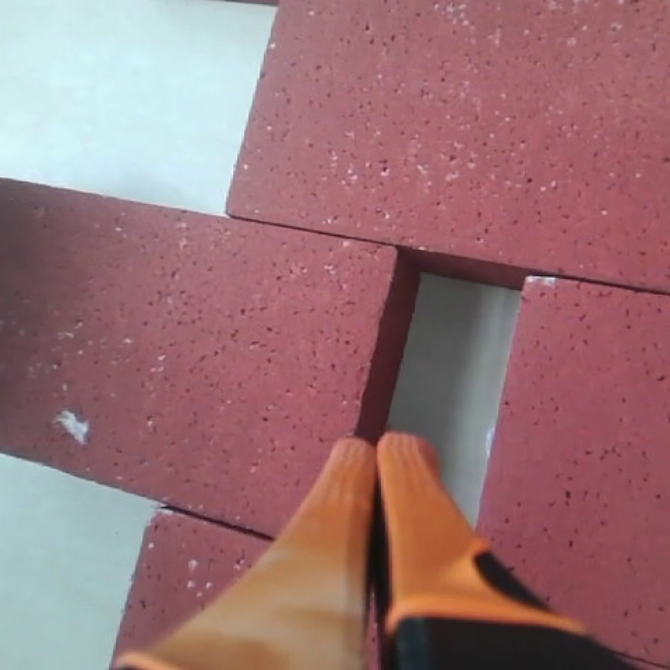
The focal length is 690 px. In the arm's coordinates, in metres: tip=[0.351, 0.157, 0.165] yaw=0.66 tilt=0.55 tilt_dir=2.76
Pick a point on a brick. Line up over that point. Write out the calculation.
Brick: pixel (659, 475)
Going straight down, the gripper lands at: (485, 436)
Gap right in the picture ≈ 0.058 m
Gap up in the picture ≈ -0.012 m
Picture right, in the arm's axes = (cos(yaw), sin(yaw)) = (cos(0.66), sin(0.66)) = (0.790, 0.613)
Picture up, in the arm's axes = (-sin(yaw), cos(yaw)) = (-0.613, 0.790)
Move = gap right * picture right + gap up * picture up = 0.058 * (0.790, 0.613) + (-0.012) * (-0.613, 0.790) = (0.053, 0.026) m
Target = tip + move = (0.351, 0.157) + (0.053, 0.026) = (0.404, 0.183) m
Distance to move = sqrt(0.053^2 + 0.026^2) = 0.059 m
Lined up before moving (within 0.02 m)? 0.059 >= 0.02, so no
